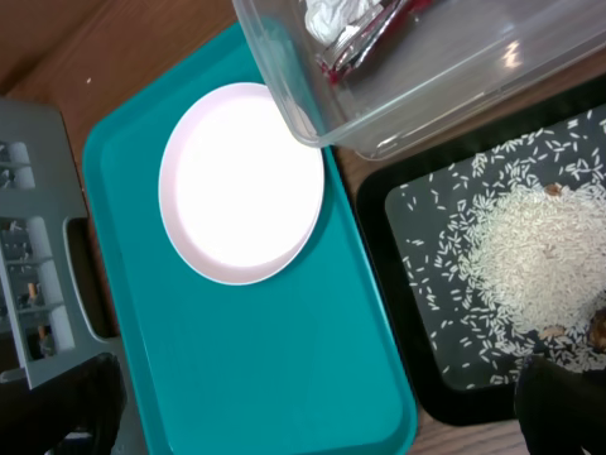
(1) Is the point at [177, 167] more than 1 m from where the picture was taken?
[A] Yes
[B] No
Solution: B
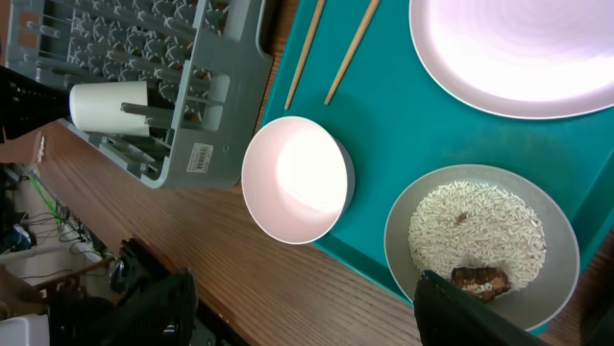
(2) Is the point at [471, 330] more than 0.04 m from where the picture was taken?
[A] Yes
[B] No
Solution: A
